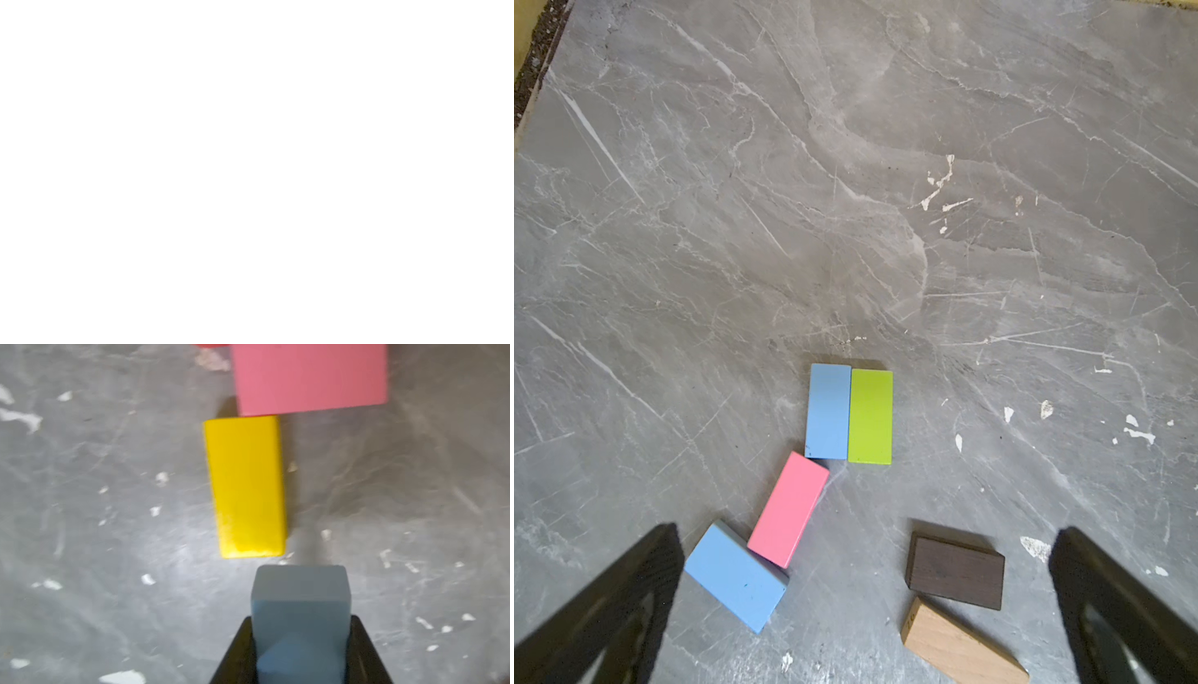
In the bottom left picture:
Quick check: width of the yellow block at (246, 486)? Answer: Approx. 3.3 centimetres
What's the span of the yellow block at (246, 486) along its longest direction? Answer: Approx. 6.0 centimetres
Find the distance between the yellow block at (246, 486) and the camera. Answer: Approx. 12.3 centimetres
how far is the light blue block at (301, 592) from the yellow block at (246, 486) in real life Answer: Approx. 5.6 centimetres
